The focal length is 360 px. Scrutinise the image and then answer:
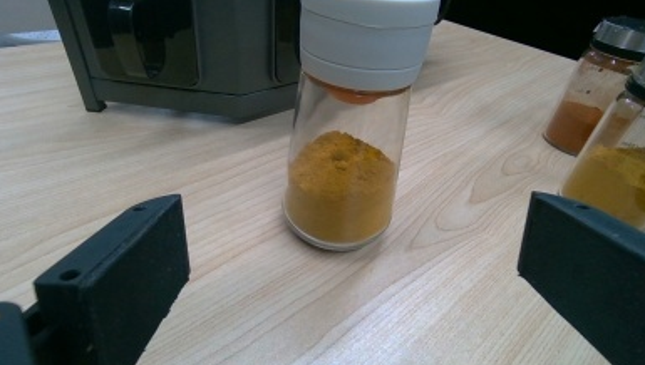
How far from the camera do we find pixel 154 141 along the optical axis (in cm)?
28.4

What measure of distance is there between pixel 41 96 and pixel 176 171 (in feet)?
0.598

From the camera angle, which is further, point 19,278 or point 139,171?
point 139,171

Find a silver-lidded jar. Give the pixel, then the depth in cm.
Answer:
(630, 144), 22.5 cm

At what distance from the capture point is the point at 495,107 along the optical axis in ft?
1.308

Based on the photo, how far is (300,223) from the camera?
0.204 m

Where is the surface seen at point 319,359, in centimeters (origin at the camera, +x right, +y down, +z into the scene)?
(-0.2, 7.9, 16.0)

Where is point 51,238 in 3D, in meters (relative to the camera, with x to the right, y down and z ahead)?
(-0.152, 0.031, 0.197)

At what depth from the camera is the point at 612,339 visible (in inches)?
2.84

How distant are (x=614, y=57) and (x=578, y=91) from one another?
0.108 feet

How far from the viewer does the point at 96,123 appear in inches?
11.71

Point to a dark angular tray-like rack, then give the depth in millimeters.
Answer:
(170, 35), 264 millimeters

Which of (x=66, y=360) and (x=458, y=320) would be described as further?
(x=458, y=320)

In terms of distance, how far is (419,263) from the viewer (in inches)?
8.30

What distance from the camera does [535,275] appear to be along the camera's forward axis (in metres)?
0.093

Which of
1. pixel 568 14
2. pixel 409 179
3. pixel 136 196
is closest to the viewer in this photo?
pixel 136 196

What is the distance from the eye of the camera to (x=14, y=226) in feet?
0.659

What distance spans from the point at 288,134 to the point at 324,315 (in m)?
0.173

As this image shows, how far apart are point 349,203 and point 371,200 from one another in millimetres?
12
